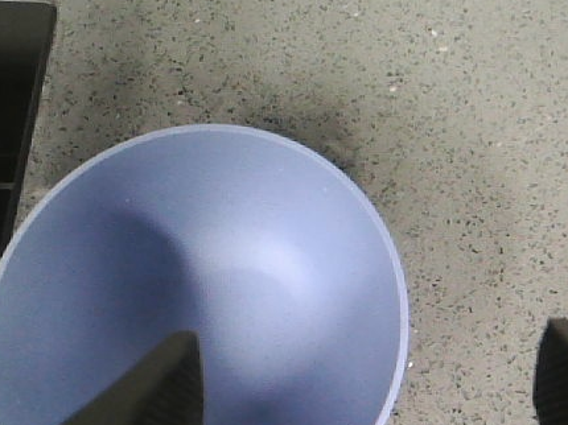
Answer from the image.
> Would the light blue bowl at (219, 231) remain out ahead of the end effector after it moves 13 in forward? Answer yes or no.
No
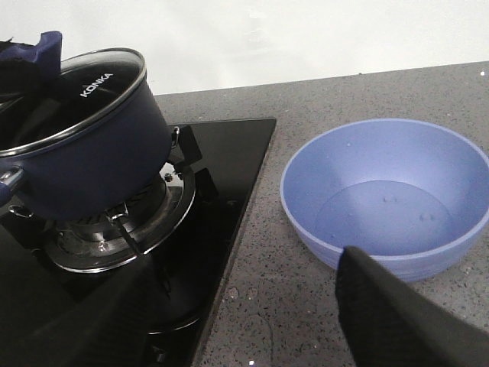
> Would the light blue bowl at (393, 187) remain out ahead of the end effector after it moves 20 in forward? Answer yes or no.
No
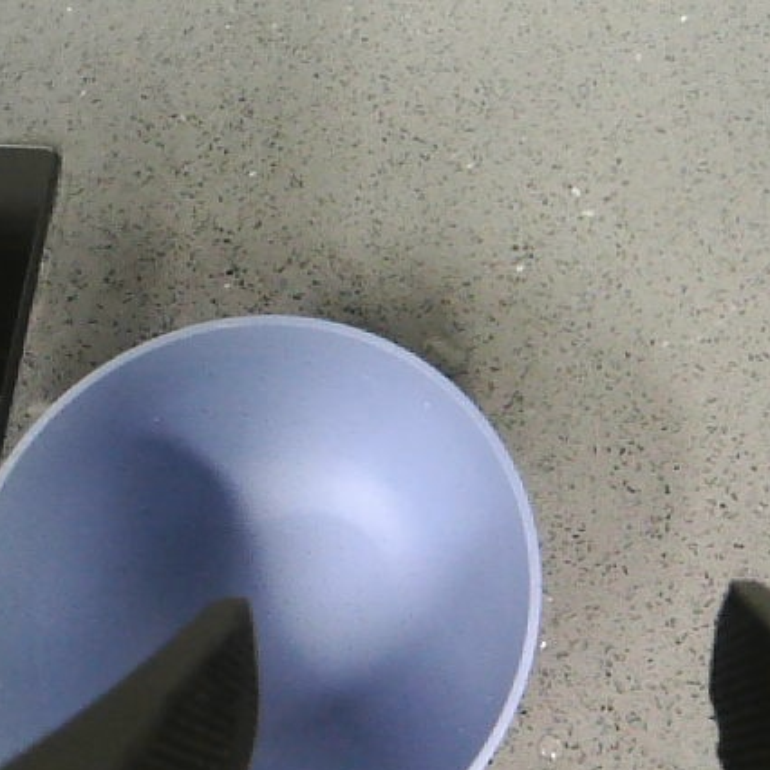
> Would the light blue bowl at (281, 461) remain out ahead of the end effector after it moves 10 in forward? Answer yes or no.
No
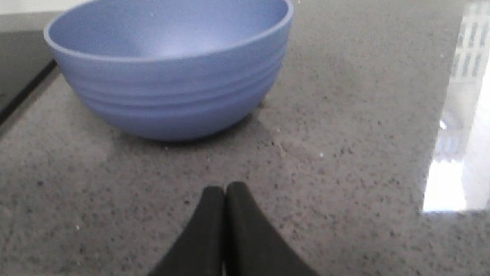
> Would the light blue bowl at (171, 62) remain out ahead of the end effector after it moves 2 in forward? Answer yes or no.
Yes
